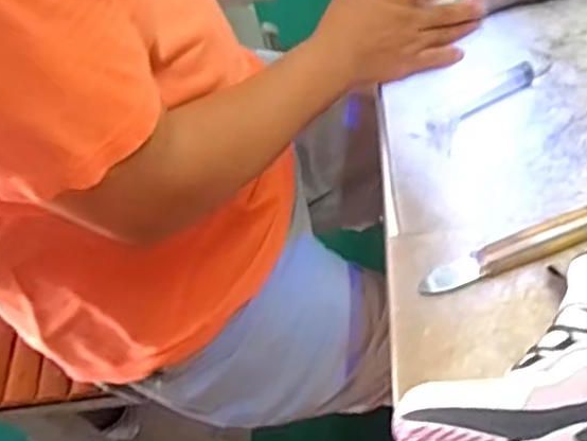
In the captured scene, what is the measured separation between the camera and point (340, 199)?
946 millimetres

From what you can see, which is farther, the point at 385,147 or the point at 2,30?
the point at 385,147

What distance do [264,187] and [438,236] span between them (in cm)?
24.9

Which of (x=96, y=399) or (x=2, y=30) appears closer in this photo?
(x=2, y=30)

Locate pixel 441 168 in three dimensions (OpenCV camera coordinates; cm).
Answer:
(13.5, -4.8, 62.2)

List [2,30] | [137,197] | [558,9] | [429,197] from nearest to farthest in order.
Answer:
1. [2,30]
2. [137,197]
3. [429,197]
4. [558,9]

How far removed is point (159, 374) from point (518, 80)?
46.5 centimetres

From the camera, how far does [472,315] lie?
0.54 metres

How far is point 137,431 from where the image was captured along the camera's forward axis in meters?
1.07

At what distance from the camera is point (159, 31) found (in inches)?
23.72

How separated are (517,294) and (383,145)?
19.4 cm

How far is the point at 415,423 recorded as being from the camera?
17.27 inches

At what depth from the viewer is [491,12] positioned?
698 millimetres

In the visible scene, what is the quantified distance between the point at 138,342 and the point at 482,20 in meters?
0.48

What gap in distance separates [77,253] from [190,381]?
0.18 m

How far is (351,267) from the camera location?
0.83 m

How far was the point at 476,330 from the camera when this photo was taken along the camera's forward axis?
53.3 cm

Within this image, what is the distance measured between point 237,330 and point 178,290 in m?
0.08

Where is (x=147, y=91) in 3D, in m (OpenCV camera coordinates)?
(-0.097, -0.089, 0.497)

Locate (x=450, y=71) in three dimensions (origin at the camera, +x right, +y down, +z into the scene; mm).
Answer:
(156, -149, 674)

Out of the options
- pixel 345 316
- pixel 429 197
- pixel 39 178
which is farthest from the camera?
pixel 345 316

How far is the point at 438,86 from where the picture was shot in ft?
2.18

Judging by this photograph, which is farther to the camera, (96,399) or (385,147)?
(96,399)
